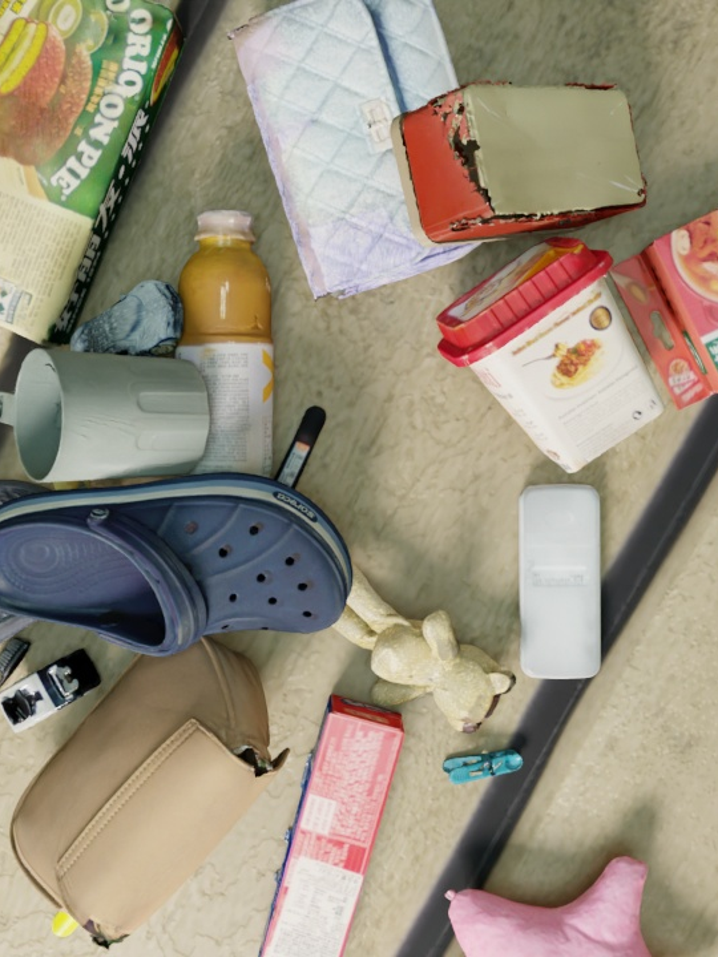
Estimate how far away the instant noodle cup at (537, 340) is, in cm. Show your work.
Endpoints: (501, 269), (622, 441)
Real span ≈ 13.9 cm
Span in pixels = sqrt((622 - 501)^2 + (441 - 269)^2) = 210 px
Focal length ≈ 1220 px
Depth = focal length * real span / span in pixels = 1220 * 13.9 / 210 = 80.8 cm
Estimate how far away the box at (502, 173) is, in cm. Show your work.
Endpoints: (398, 172), (635, 138)
Real span ≈ 14.9 cm
Span in pixels = sqrt((635 - 398)^2 + (172 - 138)^2) = 239 px
Depth = focal length * real span / span in pixels = 1220 * 14.9 / 239 = 76.1 cm
